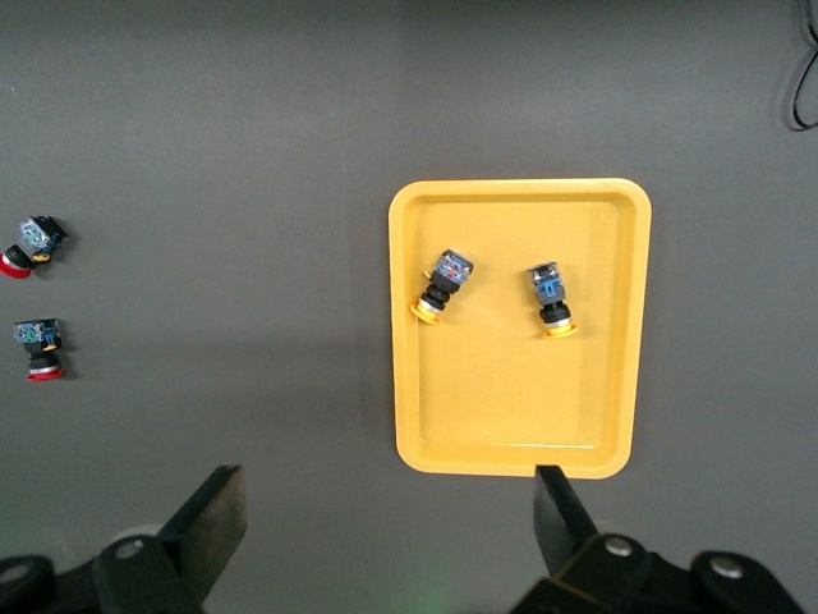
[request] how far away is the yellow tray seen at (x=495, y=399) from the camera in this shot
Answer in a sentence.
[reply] The distance between the lens and the yellow tray seen at (x=495, y=399) is 23.1 inches.
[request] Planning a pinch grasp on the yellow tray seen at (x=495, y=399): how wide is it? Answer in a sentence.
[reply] The real width of the yellow tray seen at (x=495, y=399) is roughly 10.5 inches.
